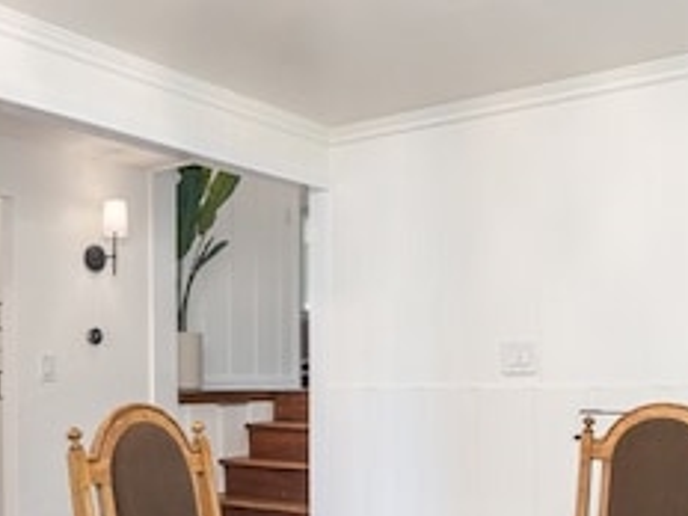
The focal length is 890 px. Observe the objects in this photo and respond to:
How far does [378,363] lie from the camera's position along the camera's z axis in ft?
13.4

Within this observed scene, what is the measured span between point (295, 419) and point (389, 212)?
67.3 inches

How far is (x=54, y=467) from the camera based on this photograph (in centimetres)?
406

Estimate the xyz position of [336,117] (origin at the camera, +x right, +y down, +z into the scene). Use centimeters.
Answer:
(-6, -60, 415)

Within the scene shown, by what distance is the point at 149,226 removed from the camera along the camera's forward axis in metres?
4.66

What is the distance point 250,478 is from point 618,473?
301cm

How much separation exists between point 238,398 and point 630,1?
3.15m

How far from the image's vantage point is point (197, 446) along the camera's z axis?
200 cm

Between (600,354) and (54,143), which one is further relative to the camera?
(54,143)

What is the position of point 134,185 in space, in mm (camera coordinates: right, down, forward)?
(-1104, -369, 4658)

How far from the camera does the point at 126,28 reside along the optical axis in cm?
301

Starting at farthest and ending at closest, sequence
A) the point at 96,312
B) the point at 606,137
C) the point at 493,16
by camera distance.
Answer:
1. the point at 96,312
2. the point at 606,137
3. the point at 493,16

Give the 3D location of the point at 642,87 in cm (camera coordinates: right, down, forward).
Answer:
(107, -60, 366)

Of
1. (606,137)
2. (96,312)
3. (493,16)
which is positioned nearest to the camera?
(493,16)

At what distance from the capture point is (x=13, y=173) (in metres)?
4.07

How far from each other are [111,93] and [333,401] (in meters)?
1.79

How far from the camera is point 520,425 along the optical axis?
3.69m

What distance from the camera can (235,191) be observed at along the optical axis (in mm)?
5826

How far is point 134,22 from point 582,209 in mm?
1852

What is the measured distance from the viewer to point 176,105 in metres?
3.47

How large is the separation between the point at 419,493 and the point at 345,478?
0.40m

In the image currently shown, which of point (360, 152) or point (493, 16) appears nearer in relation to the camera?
point (493, 16)
